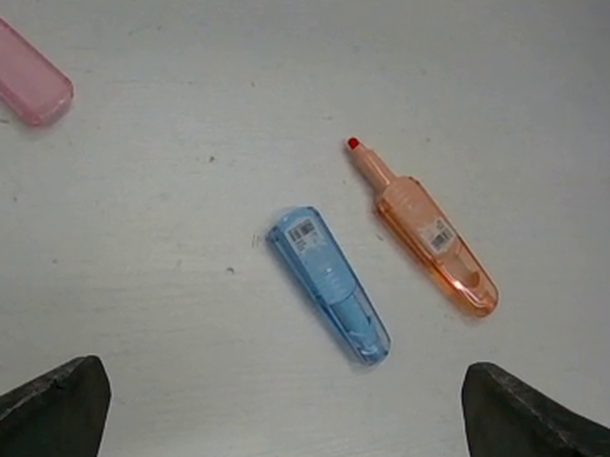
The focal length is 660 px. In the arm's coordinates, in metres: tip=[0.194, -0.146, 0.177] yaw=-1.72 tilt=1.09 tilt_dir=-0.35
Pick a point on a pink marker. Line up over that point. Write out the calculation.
Pink marker: at (2, 57)
Going straight down, the gripper lands at: (175, 393)
Gap right in the picture ≈ -0.082 m
Gap up in the picture ≈ 0.144 m
Picture right, in the arm's axes = (cos(yaw), sin(yaw)) = (cos(-1.72), sin(-1.72)) = (-0.149, -0.989)
Picture up, in the arm's axes = (-sin(yaw), cos(yaw)) = (0.989, -0.149)
Move = gap right × picture right + gap up × picture up = -0.082 × (-0.149, -0.989) + 0.144 × (0.989, -0.149) = (0.155, 0.060) m
Goal = tip + move = (0.194, -0.146) + (0.155, 0.060) = (0.349, -0.086) m
Distance to move = √(0.155² + 0.060²) = 0.166 m
Lined up before the move (within 0.02 m)? 0.166 ≥ 0.02, so no
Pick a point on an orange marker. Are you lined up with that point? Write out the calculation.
Orange marker: at (405, 204)
Going straight down, the gripper lands at: (175, 393)
Gap right in the picture ≈ 0.111 m
Gap up in the picture ≈ 0.097 m
Picture right, in the arm's axes = (cos(yaw), sin(yaw)) = (cos(-1.72), sin(-1.72)) = (-0.149, -0.989)
Picture up, in the arm's axes = (-sin(yaw), cos(yaw)) = (0.989, -0.149)
Move = gap right × picture right + gap up × picture up = 0.111 × (-0.149, -0.989) + 0.097 × (0.989, -0.149) = (0.079, -0.124) m
Goal = tip + move = (0.194, -0.146) + (0.079, -0.124) = (0.273, -0.270) m
Distance to move = √(0.079² + (-0.124)²) = 0.147 m
Lined up (within 0.02 m)? 0.147 ≥ 0.02, so no
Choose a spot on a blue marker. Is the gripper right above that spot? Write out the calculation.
Blue marker: at (302, 237)
Going straight down, the gripper lands at: (175, 393)
Gap right in the picture ≈ 0.056 m
Gap up in the picture ≈ 0.074 m
Picture right, in the arm's axes = (cos(yaw), sin(yaw)) = (cos(-1.72), sin(-1.72)) = (-0.149, -0.989)
Picture up, in the arm's axes = (-sin(yaw), cos(yaw)) = (0.989, -0.149)
Move = gap right × picture right + gap up × picture up = 0.056 × (-0.149, -0.989) + 0.074 × (0.989, -0.149) = (0.065, -0.066) m
Goal = tip + move = (0.194, -0.146) + (0.065, -0.066) = (0.259, -0.212) m
Distance to move = √(0.065² + (-0.066)²) = 0.093 m
Lined up (within 0.02 m)? 0.093 ≥ 0.02, so no
